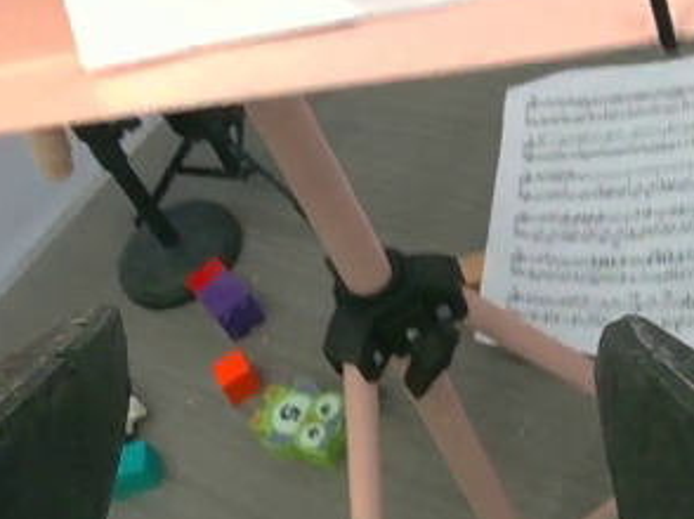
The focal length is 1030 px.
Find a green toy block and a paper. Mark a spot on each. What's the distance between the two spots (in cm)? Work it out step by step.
Green toy block: at (298, 418), depth ≈ 70.8 cm
Paper: at (638, 213), depth ≈ 75.1 cm
Gap across the image ≈ 28.4 cm
Depth gap = 75.1 − 70.8 = 4.3 cm
Straight-line distance = √(gap across the image² + depth gap²) = √(28.4² + 4.3²) = 28.7 cm
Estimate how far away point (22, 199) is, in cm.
102.7
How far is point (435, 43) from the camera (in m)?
0.208
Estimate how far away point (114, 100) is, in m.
0.229
